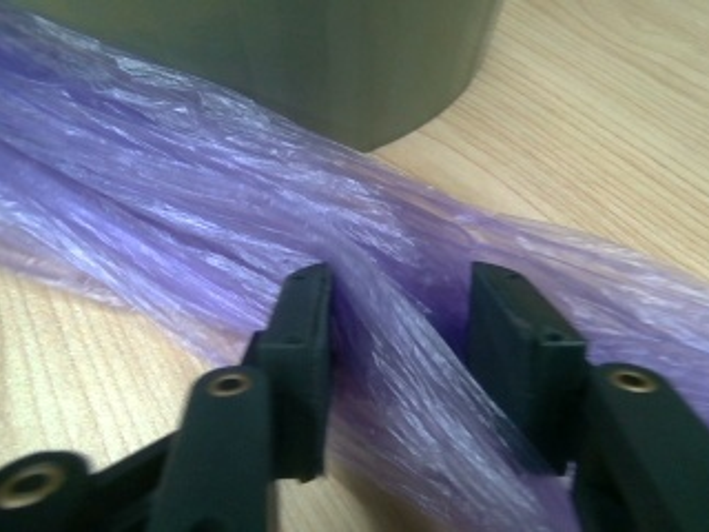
Prompt: Work out how far the spot at [3, 353] is from the camera's viewpoint. I need it in centimeters. Round it. Use a full sentence.
Response: As far as I can tell, the spot at [3, 353] is 11 centimeters from the camera.

Prompt: what is distance of the spot at [481, 324] to the camera
I need it in centimeters. Round it. Use a full sentence.
Response: The scene depth at the spot at [481, 324] is 8 centimeters.

Prompt: Which one is more in the foreground, the spot at [523, 118] or the spot at [156, 125]? Use a full sentence.
Response: Weighing the spot at [523, 118] against the spot at [156, 125] for camera distance, the nearer is the spot at [156, 125].

Prompt: what is distance of the spot at [628, 67] to the camera
I need it in centimeters. Round it. Use a full sentence.
Response: In this image, the depth of the spot at [628, 67] is roughly 17 centimeters.

Prompt: Work out how far the spot at [249, 52] is from the spot at [3, 353]. I need it in centimeters. Round it. Use a full sentence.
Response: The Euclidean distance from the spot at [249, 52] to the spot at [3, 353] measures 9 centimeters.

Prompt: how far past the spot at [249, 52] is the spot at [488, 107], depth-wise
I need it in centimeters. Round it. Use a full sentence.
Response: The spot at [488, 107] is more remote from the camera than the spot at [249, 52] by 5 centimeters.

